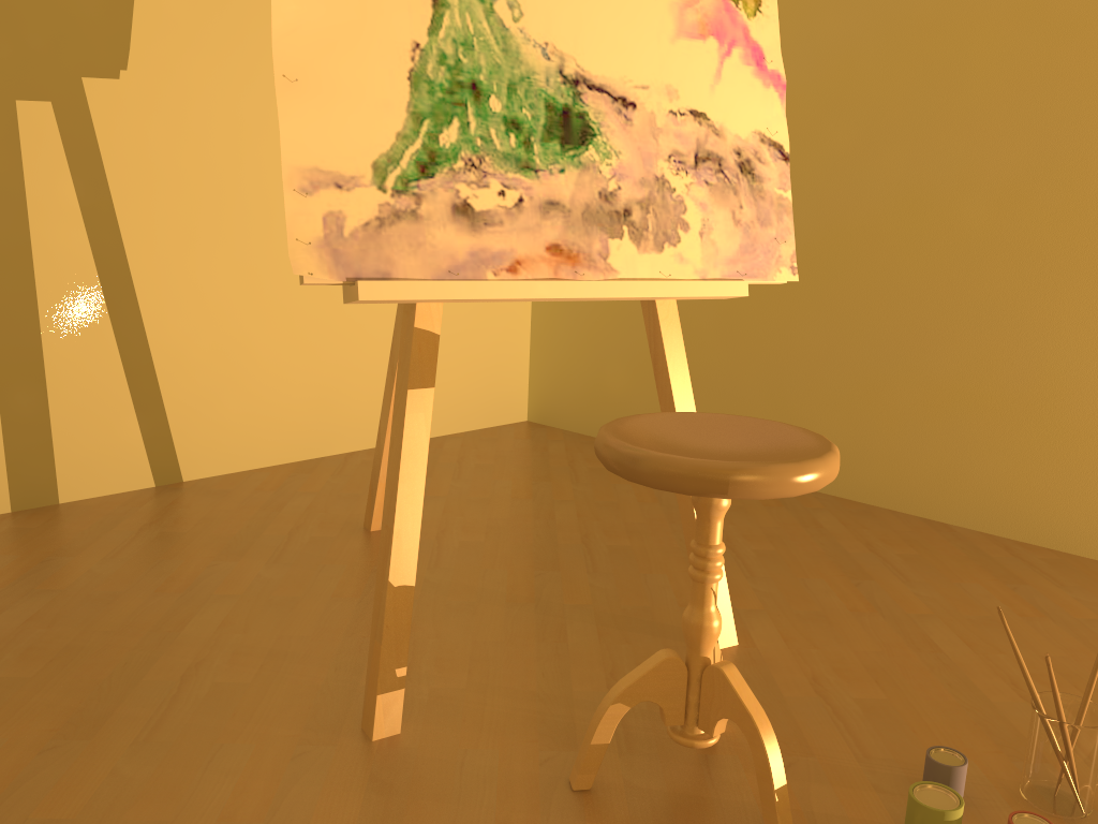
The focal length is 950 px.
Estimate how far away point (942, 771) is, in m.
1.440
